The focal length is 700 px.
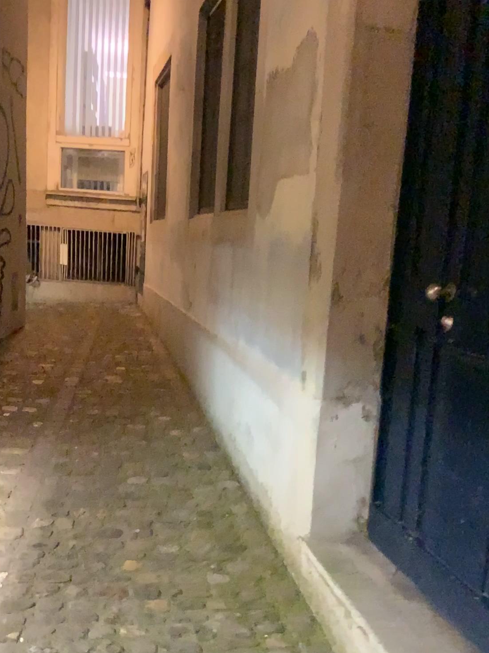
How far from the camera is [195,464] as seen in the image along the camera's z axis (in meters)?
3.20

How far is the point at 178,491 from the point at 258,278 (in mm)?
947

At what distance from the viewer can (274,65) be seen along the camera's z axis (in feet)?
9.11

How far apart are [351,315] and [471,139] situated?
63cm

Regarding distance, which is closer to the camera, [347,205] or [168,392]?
[347,205]

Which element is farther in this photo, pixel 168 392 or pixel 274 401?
pixel 168 392

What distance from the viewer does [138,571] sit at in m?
2.28

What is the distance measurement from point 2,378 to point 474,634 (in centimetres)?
323

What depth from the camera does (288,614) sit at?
210cm

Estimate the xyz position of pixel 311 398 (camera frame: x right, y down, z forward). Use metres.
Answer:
(0.22, 0.23, 2.27)

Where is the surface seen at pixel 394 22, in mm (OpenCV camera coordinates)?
(436, -882, 2084)

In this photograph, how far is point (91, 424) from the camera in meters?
3.57

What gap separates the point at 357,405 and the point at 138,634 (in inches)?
37.3

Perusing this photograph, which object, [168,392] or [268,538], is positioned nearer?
[268,538]

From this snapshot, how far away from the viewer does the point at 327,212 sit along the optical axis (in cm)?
219

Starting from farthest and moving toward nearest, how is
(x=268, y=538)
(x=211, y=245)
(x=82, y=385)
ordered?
(x=82, y=385) > (x=211, y=245) > (x=268, y=538)

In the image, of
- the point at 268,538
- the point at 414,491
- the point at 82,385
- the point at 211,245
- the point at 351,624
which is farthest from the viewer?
the point at 82,385

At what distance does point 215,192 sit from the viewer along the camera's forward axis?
439 cm

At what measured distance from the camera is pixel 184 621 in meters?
2.03

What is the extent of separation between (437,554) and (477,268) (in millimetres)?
779

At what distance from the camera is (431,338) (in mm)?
2026

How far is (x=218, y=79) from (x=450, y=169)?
2761 millimetres

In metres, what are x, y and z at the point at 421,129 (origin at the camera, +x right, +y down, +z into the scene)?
(0.52, -0.58, 2.11)
